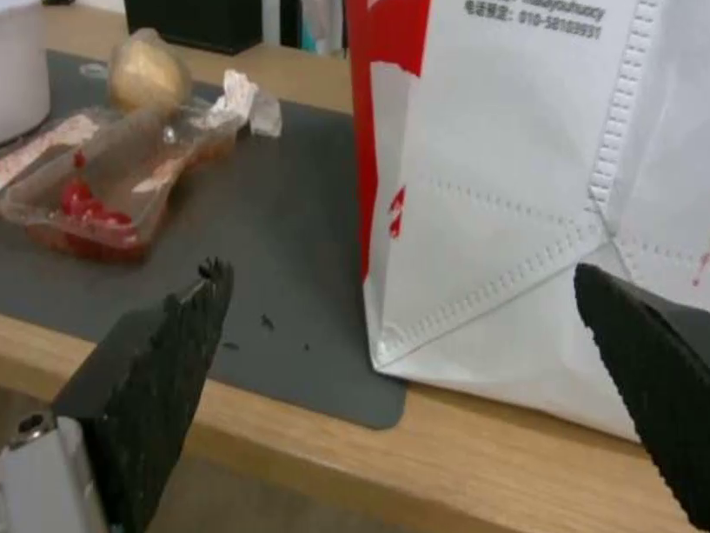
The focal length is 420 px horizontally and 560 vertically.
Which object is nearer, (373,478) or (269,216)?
(373,478)

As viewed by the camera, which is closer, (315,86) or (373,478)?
(373,478)

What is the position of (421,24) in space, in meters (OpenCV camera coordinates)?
(0.032, -0.086, 0.201)

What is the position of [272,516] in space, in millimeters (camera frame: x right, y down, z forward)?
(-202, 463, 1041)

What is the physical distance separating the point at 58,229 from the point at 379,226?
0.777ft

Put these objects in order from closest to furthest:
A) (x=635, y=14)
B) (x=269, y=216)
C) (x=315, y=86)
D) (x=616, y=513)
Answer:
(x=635, y=14) < (x=616, y=513) < (x=269, y=216) < (x=315, y=86)

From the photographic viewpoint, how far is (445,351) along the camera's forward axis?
24.1 centimetres

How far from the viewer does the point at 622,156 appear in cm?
18.4

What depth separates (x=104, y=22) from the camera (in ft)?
2.634

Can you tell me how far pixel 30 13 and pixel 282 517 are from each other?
2.965 ft

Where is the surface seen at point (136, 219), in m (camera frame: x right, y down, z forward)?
(-0.168, -0.027, 0.334)

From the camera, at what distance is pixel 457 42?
196mm

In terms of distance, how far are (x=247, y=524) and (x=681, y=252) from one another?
1045 mm

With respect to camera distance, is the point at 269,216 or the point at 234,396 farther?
the point at 269,216

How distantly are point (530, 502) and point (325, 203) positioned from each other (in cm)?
26.9

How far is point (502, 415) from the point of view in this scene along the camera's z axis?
25.0 centimetres

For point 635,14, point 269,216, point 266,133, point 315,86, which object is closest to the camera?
point 635,14

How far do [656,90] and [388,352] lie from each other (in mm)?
165

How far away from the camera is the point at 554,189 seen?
19.6 centimetres

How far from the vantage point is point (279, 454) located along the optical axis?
226 millimetres

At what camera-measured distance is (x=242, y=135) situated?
19.86 inches

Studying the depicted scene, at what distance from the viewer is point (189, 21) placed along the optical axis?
0.756 metres

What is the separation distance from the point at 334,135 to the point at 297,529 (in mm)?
785
